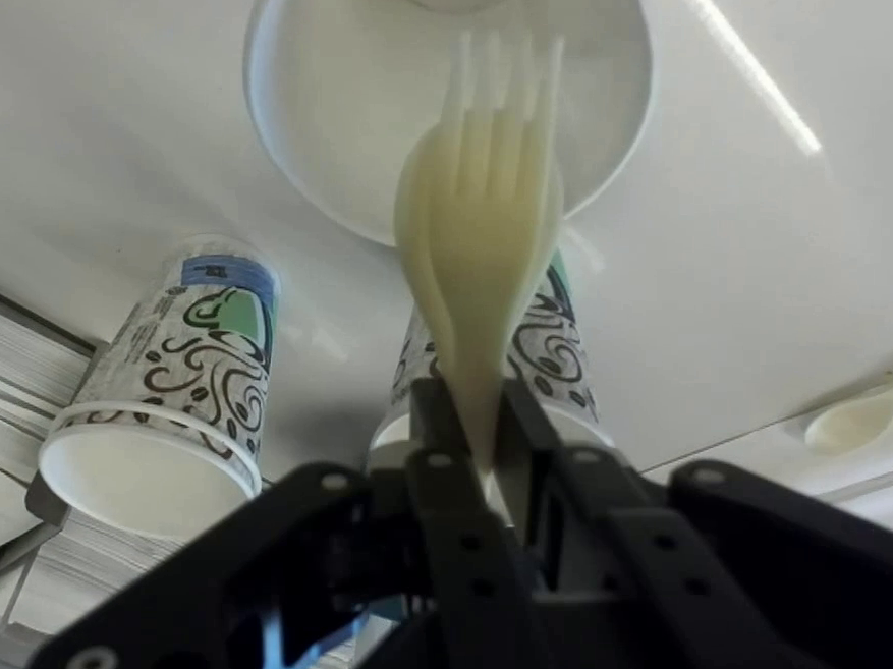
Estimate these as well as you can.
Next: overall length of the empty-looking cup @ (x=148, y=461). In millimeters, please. 132mm
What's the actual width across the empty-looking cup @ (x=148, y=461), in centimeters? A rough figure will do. 7cm
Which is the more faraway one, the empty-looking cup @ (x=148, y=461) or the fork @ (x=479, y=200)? the empty-looking cup
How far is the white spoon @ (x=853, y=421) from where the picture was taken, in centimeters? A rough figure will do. 38cm
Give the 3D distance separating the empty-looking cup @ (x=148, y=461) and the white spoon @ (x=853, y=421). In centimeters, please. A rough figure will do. 35cm
